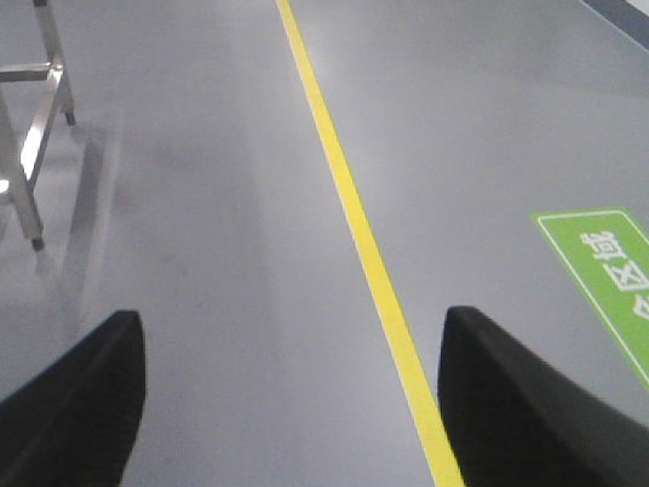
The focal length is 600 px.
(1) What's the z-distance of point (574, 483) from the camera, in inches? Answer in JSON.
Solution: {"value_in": 3.0}
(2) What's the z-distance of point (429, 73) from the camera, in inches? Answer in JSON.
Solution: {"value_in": 89.0}
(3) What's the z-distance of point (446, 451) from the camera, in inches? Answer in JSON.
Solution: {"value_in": 46.0}
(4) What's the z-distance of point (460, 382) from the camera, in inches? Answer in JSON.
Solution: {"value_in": 4.4}
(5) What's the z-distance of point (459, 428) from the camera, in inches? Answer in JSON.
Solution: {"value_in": 4.5}
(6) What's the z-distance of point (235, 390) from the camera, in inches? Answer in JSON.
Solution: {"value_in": 48.2}
